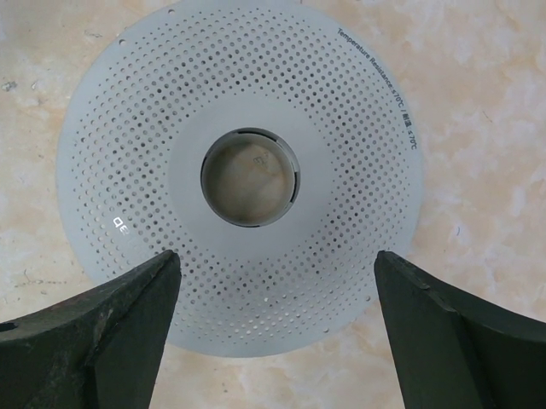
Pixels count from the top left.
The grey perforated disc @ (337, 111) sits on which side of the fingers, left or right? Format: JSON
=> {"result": "right"}
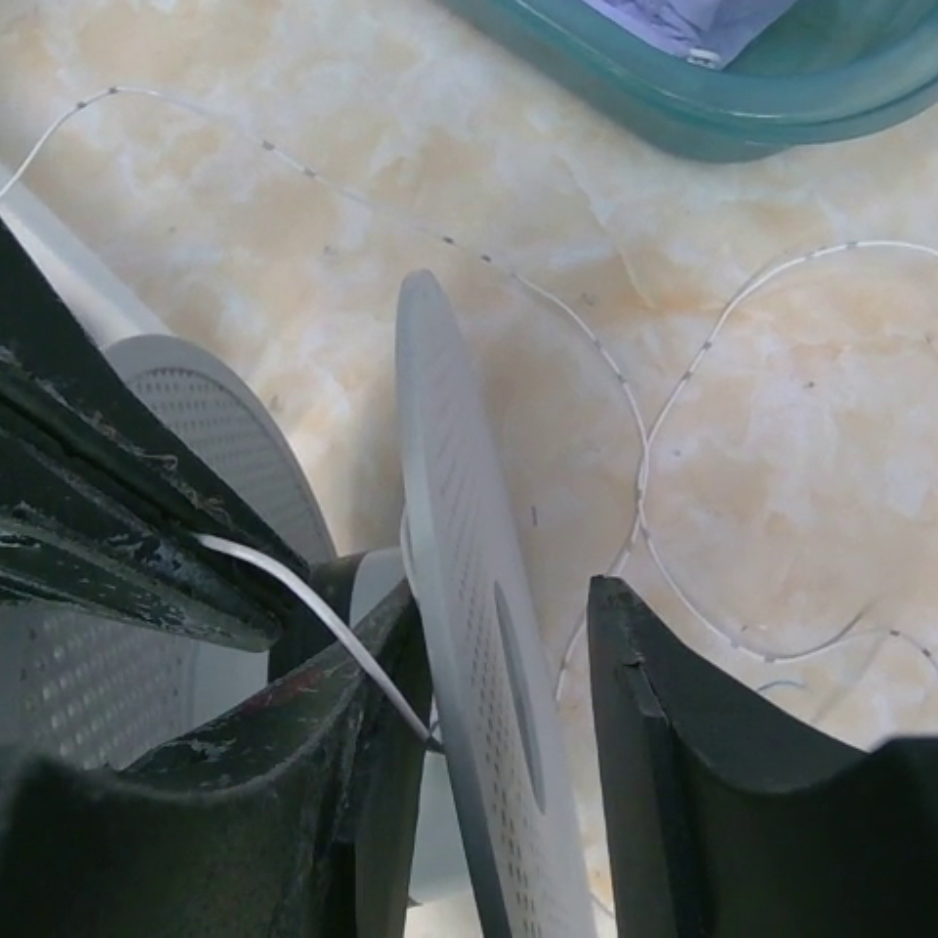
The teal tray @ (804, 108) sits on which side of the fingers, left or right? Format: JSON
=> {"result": "right"}
